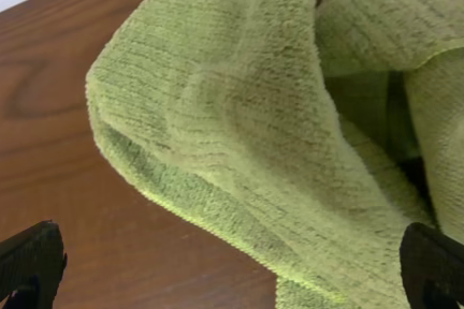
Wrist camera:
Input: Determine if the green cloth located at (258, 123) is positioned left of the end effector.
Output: no
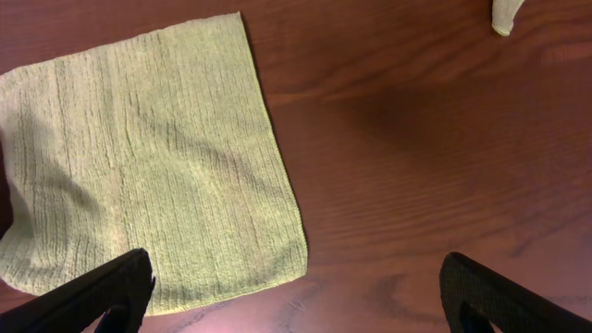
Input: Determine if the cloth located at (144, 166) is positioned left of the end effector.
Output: yes
